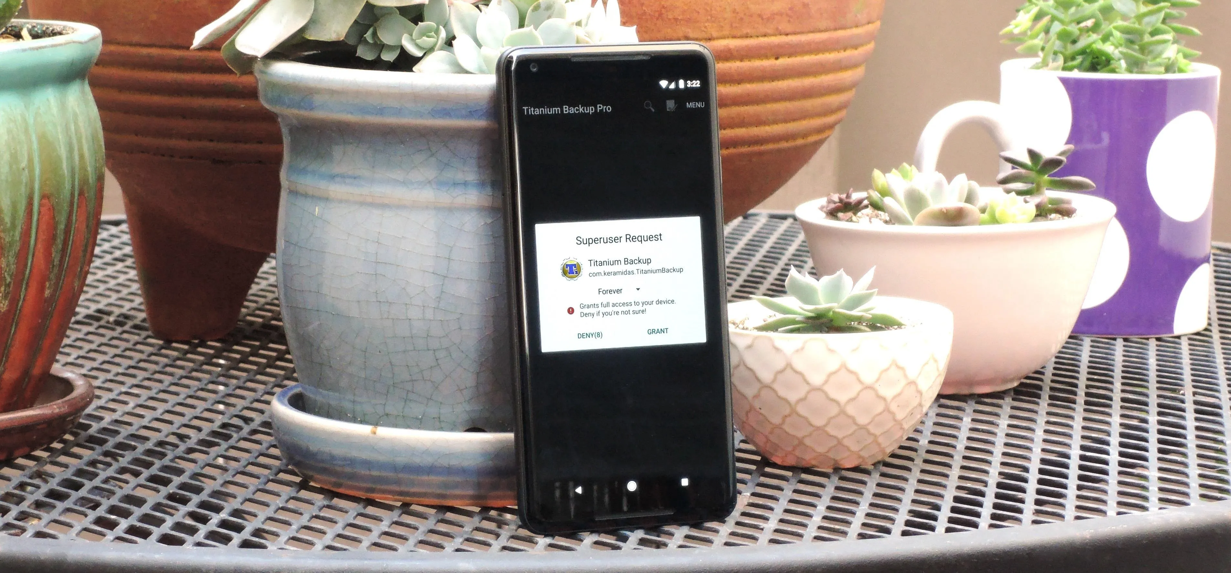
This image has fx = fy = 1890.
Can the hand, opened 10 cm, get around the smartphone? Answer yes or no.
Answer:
Yes.
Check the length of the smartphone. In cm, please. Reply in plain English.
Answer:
End to end, the smartphone spans about 16.2 cm.
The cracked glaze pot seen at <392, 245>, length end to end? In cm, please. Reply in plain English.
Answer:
The longest visible dimension of the cracked glaze pot seen at <392, 245> is 12.3 cm.
